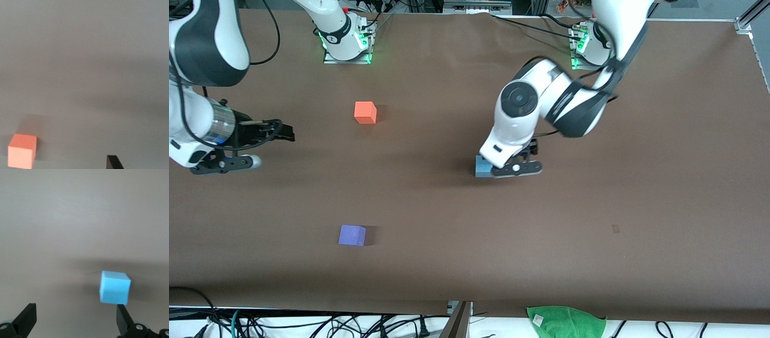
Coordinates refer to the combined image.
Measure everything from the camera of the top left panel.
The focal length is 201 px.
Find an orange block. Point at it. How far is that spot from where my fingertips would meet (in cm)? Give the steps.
Where the fingertips would meet: at (49, 159), depth ≈ 16.4 cm
Orange block: at (22, 152), depth ≈ 49.7 cm
Forward = object depth - fingertip depth = 49.7 - 16.4 = 33.3 cm
Right of the fingertips ≈ -8.8 cm
Down from the fingertips ≈ 10.5 cm
Total distance = √(forward² + right² + down²) = √(33.3² + (-8.8)² + 10.5²) = 36.0 cm
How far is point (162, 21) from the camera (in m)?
0.424
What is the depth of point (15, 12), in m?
0.435
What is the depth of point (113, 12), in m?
0.424
